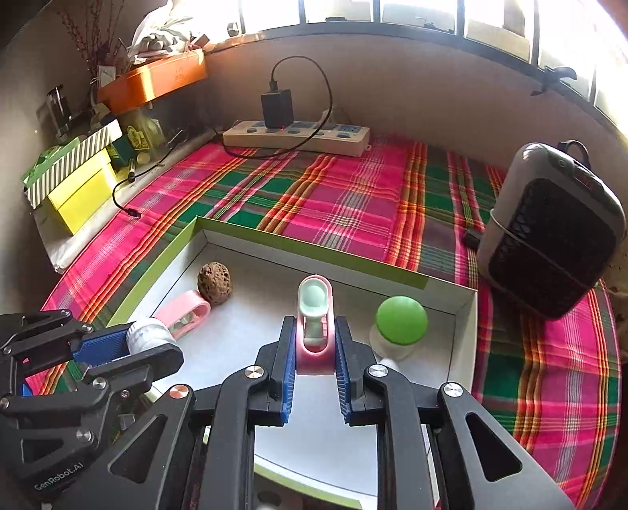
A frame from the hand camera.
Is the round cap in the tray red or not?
Green
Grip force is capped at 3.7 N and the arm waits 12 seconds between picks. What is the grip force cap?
3.7 N
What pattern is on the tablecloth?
Plaid
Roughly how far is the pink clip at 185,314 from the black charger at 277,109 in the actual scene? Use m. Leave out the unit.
0.349
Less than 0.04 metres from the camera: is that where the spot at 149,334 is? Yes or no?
no
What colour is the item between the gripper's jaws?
Pink
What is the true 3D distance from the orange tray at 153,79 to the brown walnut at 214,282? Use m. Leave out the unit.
0.429
